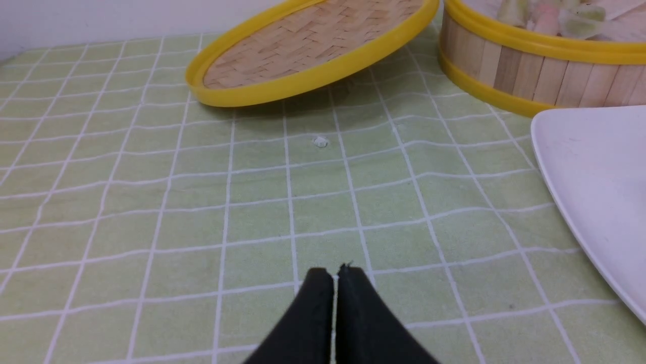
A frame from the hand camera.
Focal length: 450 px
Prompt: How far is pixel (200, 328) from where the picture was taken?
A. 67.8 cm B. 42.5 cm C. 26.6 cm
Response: C

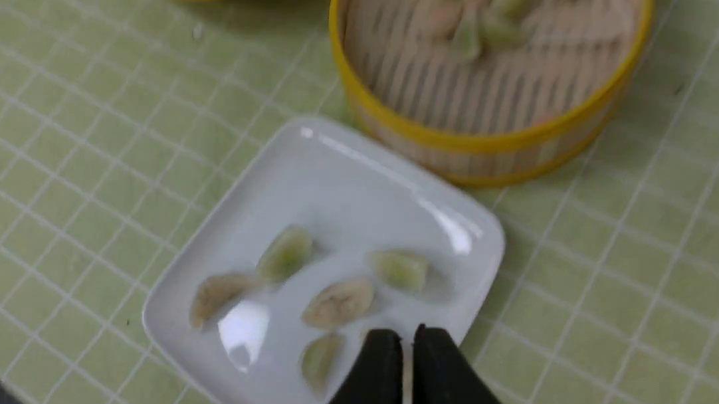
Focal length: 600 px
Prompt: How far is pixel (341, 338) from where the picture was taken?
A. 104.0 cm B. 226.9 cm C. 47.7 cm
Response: C

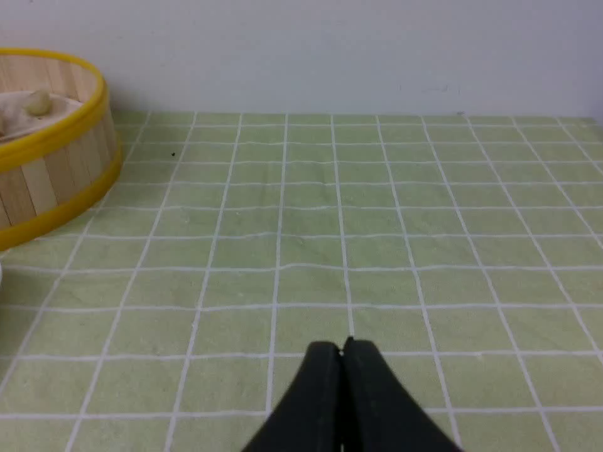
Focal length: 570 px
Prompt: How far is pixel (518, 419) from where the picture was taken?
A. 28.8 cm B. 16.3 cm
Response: A

